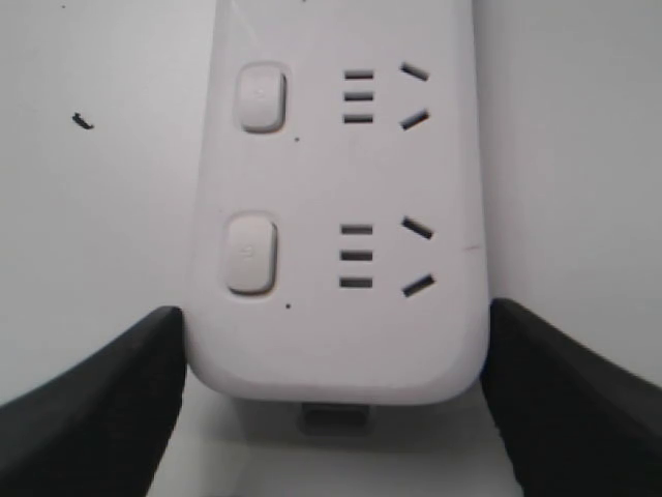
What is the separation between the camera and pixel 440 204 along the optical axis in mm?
116

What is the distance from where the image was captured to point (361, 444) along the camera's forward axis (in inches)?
5.29

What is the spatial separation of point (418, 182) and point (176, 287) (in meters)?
0.077

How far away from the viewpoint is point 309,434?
0.134 meters

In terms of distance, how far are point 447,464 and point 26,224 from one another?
0.140 m

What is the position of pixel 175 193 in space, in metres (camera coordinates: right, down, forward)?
(-0.047, -0.010, 0.157)

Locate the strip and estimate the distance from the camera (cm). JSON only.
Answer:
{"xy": [341, 207], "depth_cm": 11.8}

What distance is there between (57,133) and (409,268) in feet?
0.405

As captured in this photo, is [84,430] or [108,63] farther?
[108,63]

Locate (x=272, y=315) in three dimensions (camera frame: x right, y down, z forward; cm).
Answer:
(-1.3, 2.0, 11.3)

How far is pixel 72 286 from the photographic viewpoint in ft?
0.496

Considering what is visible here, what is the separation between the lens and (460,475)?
0.131m

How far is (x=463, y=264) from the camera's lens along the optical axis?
0.368ft

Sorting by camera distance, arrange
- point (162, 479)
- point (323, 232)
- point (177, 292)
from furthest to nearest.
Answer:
point (177, 292)
point (323, 232)
point (162, 479)

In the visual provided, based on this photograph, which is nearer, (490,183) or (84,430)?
(84,430)

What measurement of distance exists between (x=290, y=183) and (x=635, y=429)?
82 mm

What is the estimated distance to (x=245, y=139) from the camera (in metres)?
0.126

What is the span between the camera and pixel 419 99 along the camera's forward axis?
12.5 cm
